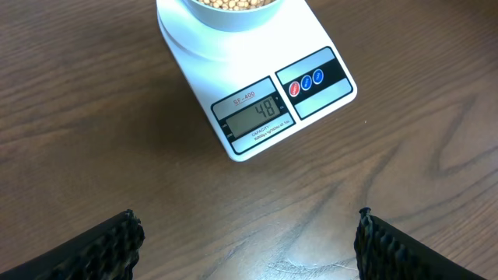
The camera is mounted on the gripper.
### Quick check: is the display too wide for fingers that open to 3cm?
No.

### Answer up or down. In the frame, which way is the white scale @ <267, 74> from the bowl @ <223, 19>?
down

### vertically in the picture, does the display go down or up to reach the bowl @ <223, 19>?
up

